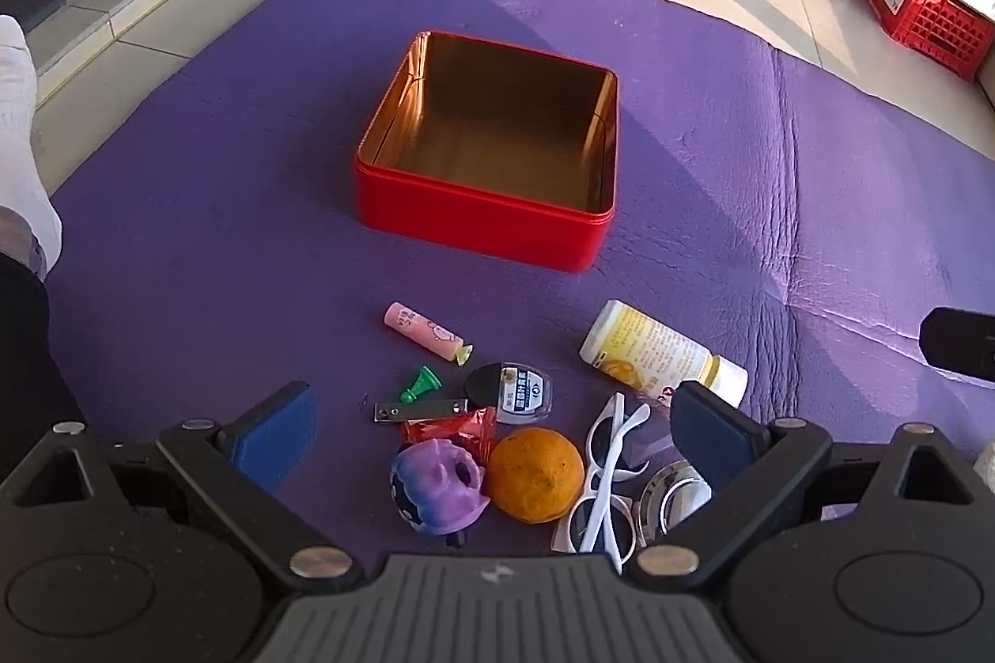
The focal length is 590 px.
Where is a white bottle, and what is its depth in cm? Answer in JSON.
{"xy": [630, 346], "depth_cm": 35.8}
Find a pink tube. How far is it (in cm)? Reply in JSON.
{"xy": [402, 317], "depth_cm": 37.8}
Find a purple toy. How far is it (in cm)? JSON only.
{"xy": [437, 481], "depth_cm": 28.2}
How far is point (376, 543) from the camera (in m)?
0.303
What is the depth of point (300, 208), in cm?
44.2
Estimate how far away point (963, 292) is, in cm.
49.8
